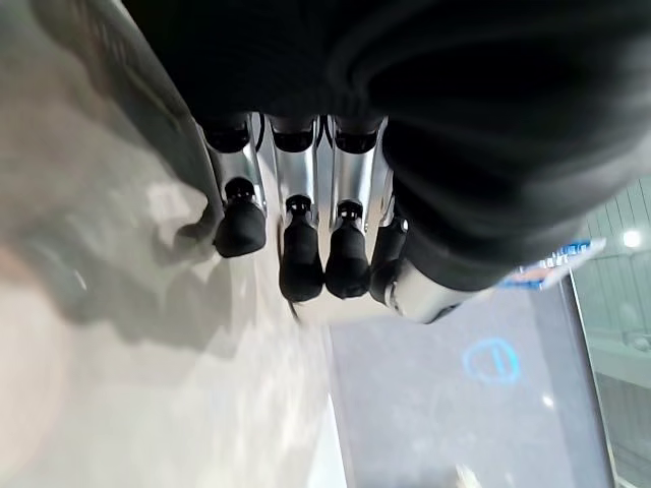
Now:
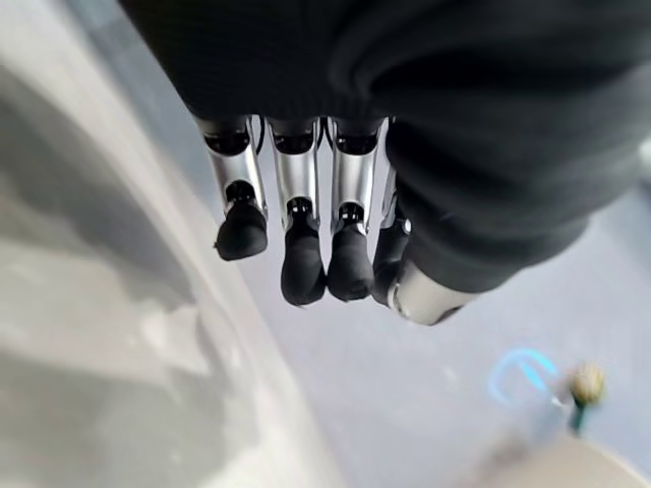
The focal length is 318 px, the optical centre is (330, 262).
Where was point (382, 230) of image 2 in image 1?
on the gripper
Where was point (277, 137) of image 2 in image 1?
on the gripper
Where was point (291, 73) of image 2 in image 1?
on the gripper
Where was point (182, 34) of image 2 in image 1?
on the gripper
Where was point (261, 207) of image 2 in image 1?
on the gripper
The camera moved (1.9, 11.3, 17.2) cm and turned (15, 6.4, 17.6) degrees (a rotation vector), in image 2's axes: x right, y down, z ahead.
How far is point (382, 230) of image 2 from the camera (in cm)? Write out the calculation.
Same point in image 1: it moves with the camera, so can't triangulate
Depth ≈ 13.3 cm
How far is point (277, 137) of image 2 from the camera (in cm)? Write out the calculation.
Same point in image 1: it moves with the camera, so can't triangulate
Depth ≈ 12.7 cm
